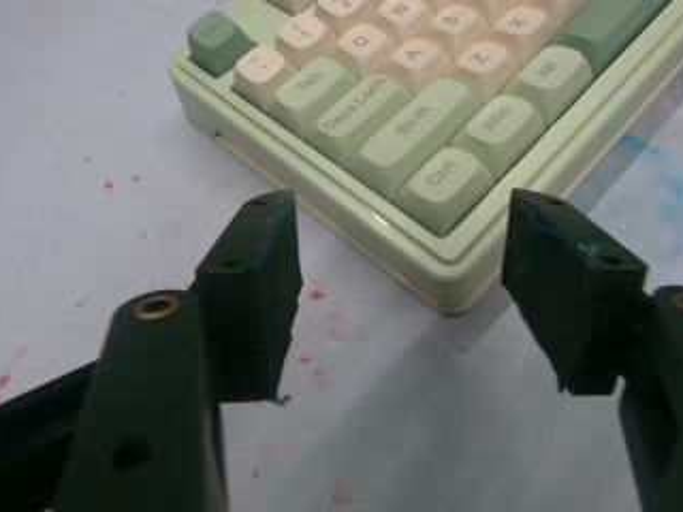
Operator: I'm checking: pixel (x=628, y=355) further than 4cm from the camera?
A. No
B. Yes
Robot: B
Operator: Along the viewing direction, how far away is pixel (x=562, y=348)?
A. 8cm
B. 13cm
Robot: A
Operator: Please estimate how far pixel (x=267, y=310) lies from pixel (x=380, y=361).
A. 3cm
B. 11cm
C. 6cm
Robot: C
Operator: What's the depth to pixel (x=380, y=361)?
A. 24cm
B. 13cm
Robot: B
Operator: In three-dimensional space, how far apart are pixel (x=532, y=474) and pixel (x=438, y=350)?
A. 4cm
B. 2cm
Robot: A
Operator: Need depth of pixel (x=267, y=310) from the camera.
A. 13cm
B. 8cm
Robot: B
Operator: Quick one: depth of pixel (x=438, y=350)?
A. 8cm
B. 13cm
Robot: B
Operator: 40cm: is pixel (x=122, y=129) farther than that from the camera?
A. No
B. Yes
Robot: A
